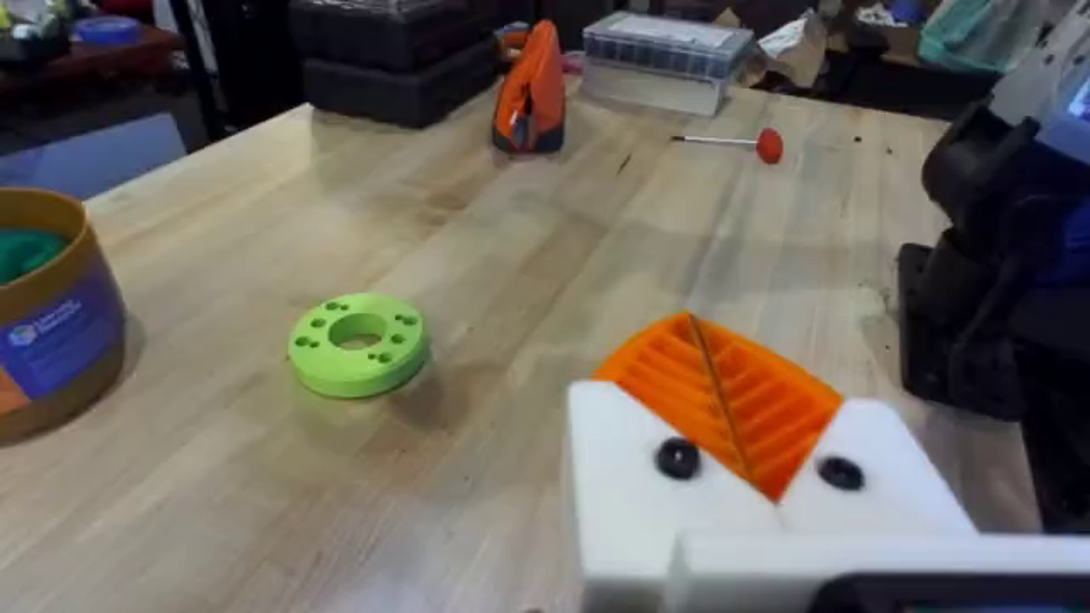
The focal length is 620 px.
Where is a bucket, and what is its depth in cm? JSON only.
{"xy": [62, 307], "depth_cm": 33.3}
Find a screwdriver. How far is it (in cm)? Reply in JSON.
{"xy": [770, 143], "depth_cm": 70.5}
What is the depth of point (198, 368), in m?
0.404
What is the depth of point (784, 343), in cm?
44.7
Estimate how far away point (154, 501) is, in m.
0.324
